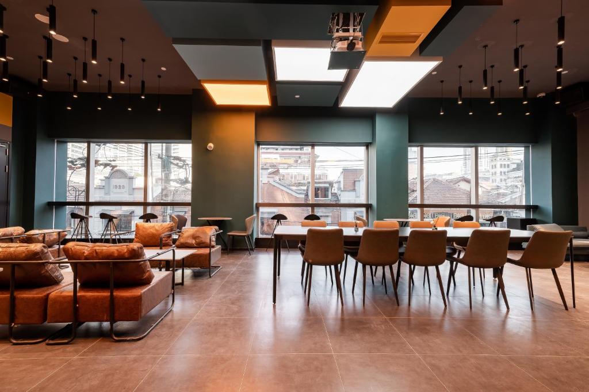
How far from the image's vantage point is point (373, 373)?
2025 mm

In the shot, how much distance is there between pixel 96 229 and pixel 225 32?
706 cm

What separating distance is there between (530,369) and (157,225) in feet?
18.3

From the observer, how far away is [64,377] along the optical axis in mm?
1974

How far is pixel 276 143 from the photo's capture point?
8.05 metres

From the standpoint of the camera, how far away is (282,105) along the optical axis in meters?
7.55

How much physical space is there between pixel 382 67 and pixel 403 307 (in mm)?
3538

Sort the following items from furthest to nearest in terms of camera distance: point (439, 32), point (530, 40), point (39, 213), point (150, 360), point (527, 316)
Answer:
point (39, 213) → point (530, 40) → point (439, 32) → point (527, 316) → point (150, 360)

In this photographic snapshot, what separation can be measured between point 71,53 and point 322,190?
6.60 metres

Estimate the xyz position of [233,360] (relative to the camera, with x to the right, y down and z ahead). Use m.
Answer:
(-0.49, 1.31, 2.19)

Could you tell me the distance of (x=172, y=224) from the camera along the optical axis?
17.9ft

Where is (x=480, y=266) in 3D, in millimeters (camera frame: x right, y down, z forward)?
(2275, 865, 3365)

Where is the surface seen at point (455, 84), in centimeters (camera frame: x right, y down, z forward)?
(406, -280, 695)

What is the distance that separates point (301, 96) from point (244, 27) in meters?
2.92

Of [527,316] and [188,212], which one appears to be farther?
[188,212]

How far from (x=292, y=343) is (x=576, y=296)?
4098 millimetres

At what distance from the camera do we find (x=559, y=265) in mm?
3320

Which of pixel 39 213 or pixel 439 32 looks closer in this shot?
pixel 439 32

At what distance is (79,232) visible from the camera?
782 cm

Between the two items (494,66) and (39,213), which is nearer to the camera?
(494,66)

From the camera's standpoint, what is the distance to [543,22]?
4496 millimetres

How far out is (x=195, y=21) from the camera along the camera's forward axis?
3.79 m

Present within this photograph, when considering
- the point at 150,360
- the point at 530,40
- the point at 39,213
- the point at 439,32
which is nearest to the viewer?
the point at 150,360
